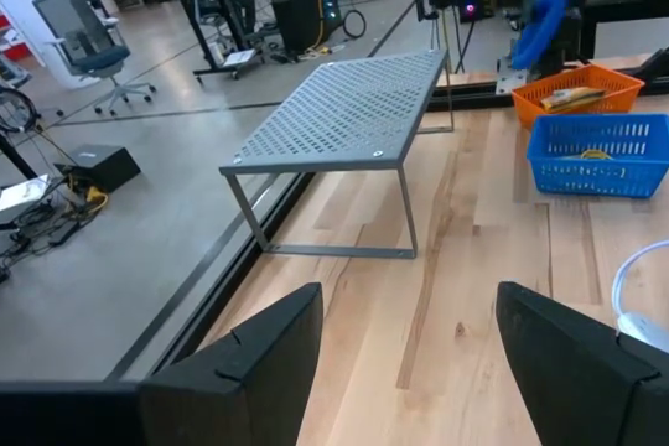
need to line the fingers up with the grey perforated metal stand seen at (341, 128), which way, left or right? left
depth of the grey perforated metal stand seen at (341, 128)
Roughly is fine. Say it as you would aloud. forty-seven centimetres
